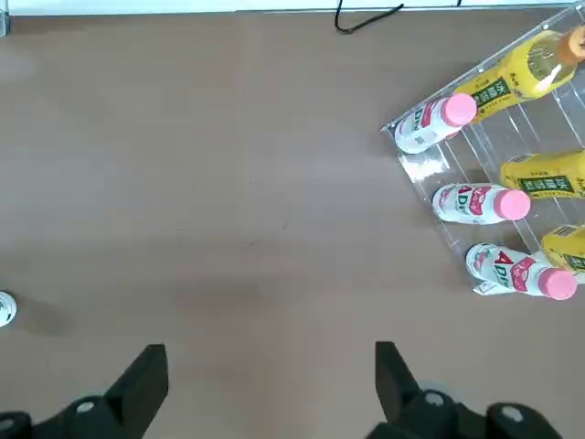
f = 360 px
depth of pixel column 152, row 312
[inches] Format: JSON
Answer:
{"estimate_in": 26.0}
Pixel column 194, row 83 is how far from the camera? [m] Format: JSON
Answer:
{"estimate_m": 0.634}
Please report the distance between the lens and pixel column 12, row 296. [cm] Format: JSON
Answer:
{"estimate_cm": 65.7}
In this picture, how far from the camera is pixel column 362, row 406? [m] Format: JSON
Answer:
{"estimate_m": 0.670}
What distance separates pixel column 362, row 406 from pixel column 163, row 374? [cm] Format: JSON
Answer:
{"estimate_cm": 63.6}
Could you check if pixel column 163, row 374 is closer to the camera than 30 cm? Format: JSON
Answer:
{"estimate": true}
